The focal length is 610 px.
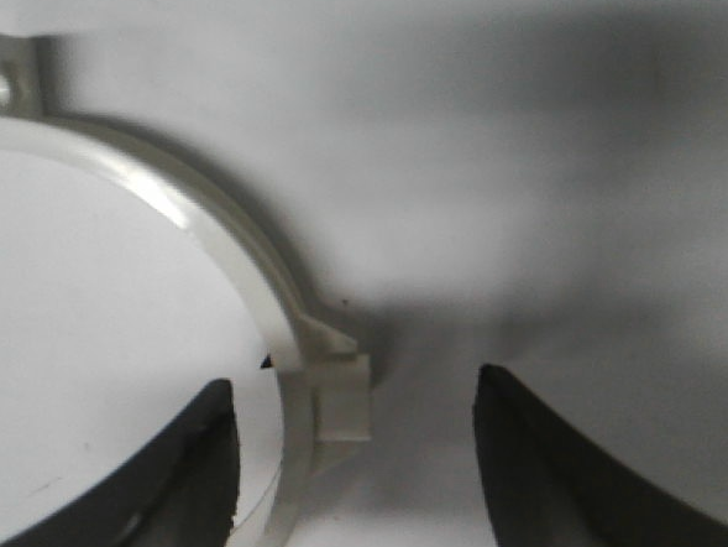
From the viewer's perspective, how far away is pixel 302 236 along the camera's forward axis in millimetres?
132

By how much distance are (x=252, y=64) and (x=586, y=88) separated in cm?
7.0

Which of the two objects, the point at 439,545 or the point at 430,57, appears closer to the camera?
the point at 430,57

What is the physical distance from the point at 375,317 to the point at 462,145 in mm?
42

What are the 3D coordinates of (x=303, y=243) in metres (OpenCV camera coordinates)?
(-0.013, -0.007, 0.133)

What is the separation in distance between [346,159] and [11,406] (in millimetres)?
96

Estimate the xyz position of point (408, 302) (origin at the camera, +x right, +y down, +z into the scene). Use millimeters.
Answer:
(10, 6, 137)

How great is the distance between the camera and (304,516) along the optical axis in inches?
5.85

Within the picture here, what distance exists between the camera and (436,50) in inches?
4.94

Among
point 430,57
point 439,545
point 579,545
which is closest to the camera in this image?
point 579,545

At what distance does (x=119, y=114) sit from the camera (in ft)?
0.412

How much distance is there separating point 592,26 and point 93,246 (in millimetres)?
115

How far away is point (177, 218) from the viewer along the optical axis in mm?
110

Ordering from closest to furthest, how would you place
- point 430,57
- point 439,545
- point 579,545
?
point 579,545 < point 430,57 < point 439,545

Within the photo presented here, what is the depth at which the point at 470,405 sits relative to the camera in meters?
0.143

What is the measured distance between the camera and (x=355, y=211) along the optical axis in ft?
0.432

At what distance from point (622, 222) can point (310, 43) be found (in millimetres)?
77

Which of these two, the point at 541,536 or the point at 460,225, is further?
the point at 460,225

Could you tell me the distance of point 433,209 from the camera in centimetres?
13.2

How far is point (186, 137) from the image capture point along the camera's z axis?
0.127 m

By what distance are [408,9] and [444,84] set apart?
1.7cm

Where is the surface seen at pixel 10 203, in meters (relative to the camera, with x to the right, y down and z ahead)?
(-0.076, -0.015, 0.131)

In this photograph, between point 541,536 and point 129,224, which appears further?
point 129,224
